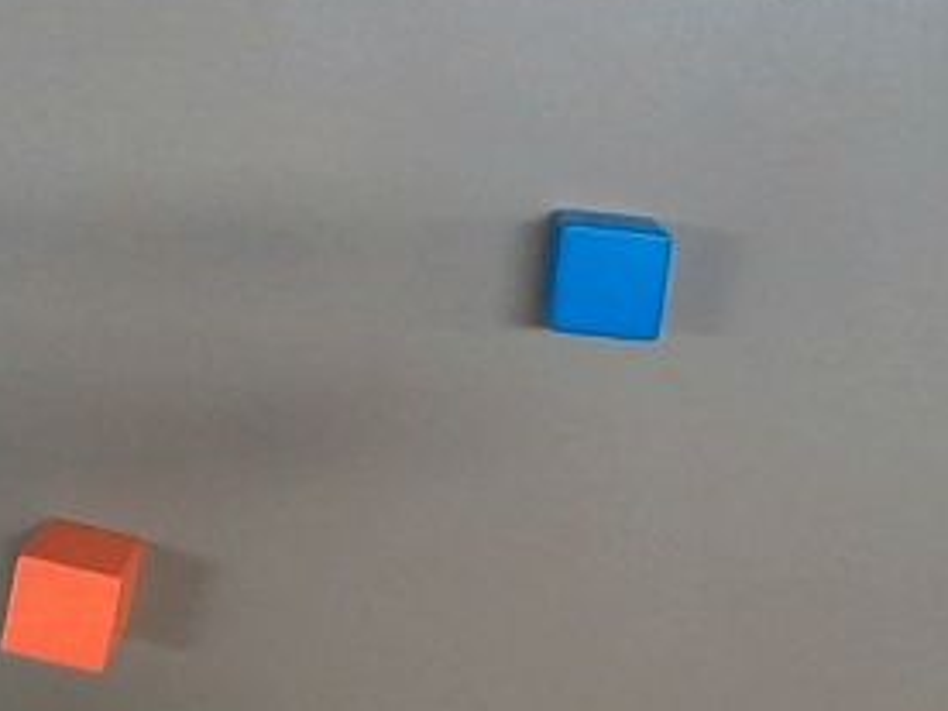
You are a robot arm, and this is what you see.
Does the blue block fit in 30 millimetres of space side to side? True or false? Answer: False
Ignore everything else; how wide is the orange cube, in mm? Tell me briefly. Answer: I'd estimate 54 millimetres.
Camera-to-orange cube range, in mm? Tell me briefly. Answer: Maybe 621 millimetres.
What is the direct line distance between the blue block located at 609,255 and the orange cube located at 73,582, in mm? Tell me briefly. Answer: Close to 292 millimetres.
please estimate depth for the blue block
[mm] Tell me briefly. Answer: 589 millimetres from the camera.
